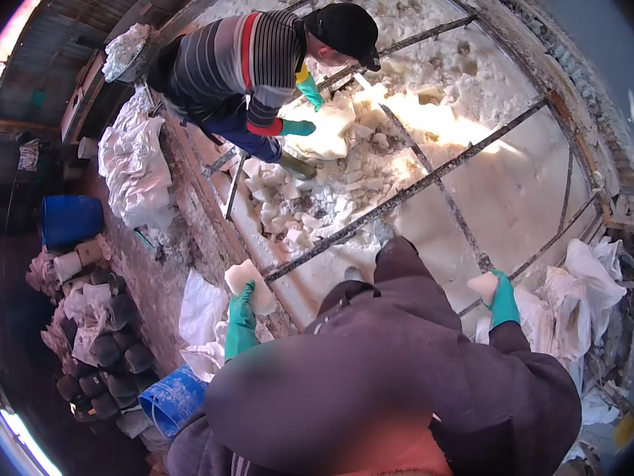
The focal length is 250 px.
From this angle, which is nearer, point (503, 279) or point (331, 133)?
point (503, 279)

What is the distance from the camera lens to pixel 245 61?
0.518 metres

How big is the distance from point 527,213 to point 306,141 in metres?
1.420

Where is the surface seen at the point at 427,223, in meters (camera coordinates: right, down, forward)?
(0.623, -0.078, 1.283)

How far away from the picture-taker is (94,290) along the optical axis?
5.804ft

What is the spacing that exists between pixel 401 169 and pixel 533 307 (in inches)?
42.78

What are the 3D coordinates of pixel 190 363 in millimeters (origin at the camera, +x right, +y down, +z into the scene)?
(-860, 856, 1350)

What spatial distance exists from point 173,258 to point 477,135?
2514mm

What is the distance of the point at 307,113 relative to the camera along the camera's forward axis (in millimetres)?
1177

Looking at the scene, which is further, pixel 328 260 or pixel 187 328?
pixel 187 328

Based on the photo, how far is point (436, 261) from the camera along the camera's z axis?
4.152ft

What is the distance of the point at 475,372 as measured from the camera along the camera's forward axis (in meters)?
0.164

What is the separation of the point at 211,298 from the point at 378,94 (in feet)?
6.175

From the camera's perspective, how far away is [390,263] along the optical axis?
697mm

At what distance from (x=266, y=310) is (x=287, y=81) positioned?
0.659m

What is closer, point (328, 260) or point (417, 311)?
point (417, 311)

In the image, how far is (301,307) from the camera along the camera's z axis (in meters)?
1.479

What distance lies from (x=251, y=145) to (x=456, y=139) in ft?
3.698

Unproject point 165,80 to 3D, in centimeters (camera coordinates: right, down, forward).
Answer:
(-50.7, -52.4, 57.0)

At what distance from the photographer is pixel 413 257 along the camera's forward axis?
710 millimetres

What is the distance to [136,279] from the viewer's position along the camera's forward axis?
84.07 inches

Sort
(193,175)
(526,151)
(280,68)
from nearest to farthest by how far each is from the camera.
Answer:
(280,68), (526,151), (193,175)

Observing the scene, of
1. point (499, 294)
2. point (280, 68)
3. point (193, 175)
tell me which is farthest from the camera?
point (193, 175)
